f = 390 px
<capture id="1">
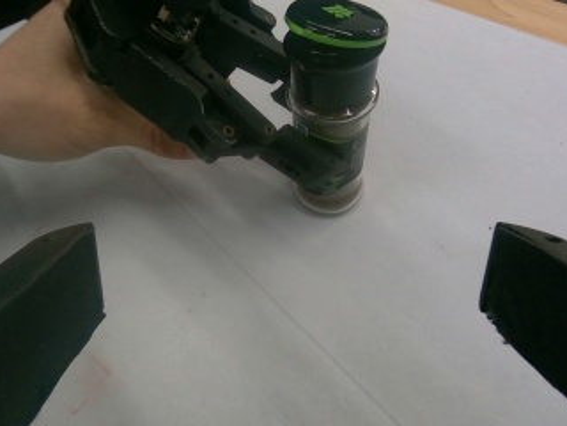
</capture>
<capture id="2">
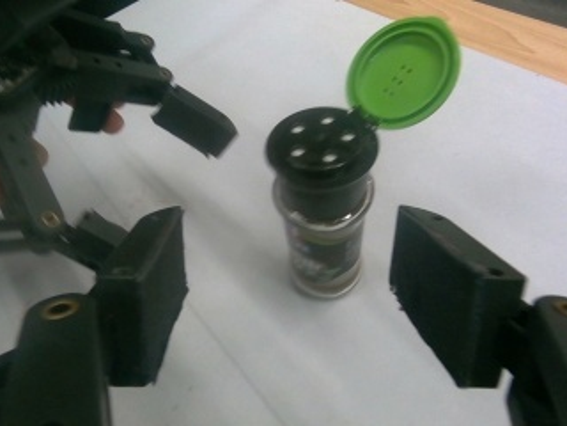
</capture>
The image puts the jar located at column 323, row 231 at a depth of 15.4 cm.
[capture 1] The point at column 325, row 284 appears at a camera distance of 20.7 cm.
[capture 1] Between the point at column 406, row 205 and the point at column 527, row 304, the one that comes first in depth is the point at column 527, row 304.
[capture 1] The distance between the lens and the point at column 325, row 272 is 21.0 cm.
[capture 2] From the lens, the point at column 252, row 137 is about 29.3 cm away.
